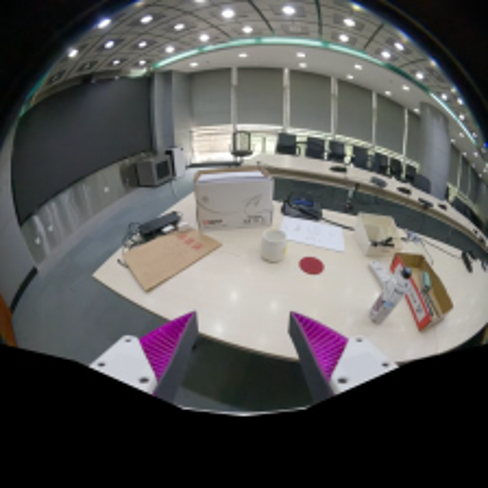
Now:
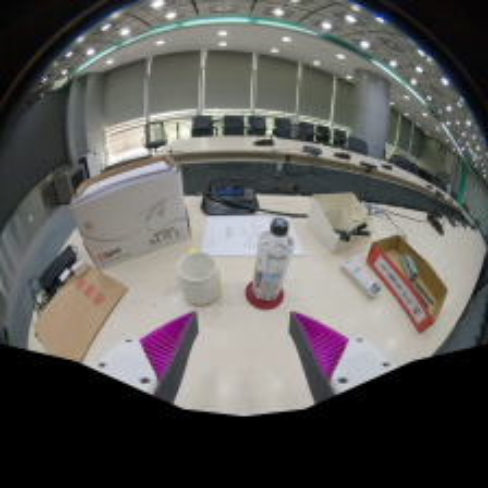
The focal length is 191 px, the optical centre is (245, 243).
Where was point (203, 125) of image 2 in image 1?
[288, 143]
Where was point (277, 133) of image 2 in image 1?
[355, 162]
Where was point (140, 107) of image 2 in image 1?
[228, 115]
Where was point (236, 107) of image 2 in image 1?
[318, 130]
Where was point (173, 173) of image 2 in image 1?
[268, 180]
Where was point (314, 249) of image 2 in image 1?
[353, 250]
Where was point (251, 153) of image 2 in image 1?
[326, 177]
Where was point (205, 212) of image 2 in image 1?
[284, 213]
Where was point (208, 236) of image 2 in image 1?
[282, 227]
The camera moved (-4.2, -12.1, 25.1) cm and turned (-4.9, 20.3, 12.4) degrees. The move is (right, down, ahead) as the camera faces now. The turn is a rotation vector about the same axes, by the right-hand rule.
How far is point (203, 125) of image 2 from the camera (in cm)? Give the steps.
Match in image 1: (288, 143)
Lens distortion: too large to triangulate
Depth ≈ 373.7 cm
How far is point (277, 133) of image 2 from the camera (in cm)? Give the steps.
Match in image 1: (355, 162)
Lens distortion: too large to triangulate
Depth ≈ 422.4 cm
